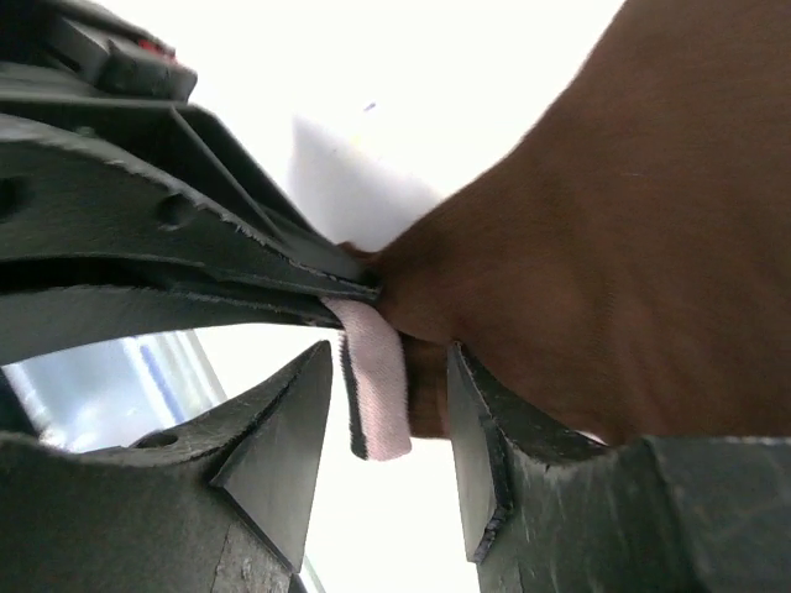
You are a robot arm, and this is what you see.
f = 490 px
**side-to-side offset of the pale cuff strip at pixel (378, 395) from fingertips**
0.4 centimetres to the left.

